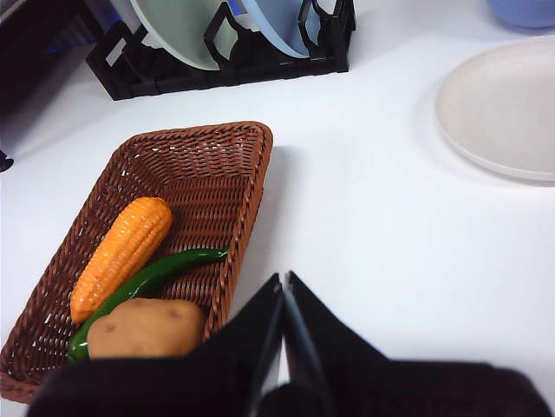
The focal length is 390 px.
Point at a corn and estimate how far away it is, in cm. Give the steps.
Location: (140, 229)
Edge pixels: (72, 319), (162, 199)
Size in the image = √((162 - 72)² + (319 - 199)²) = 150 px
Real size ≈ 13.6 cm
Depth = focal length · real size / size in the image = 390 · 13.6 / 150 = 35.4 cm
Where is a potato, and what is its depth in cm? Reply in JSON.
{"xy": [143, 327], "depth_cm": 29.3}
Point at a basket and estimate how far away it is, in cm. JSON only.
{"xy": [206, 169], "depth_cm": 46.5}
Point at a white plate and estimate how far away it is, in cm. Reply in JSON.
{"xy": [496, 100], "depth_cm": 43.0}
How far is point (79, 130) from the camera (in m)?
0.654
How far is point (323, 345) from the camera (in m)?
0.084
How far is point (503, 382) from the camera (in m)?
0.055
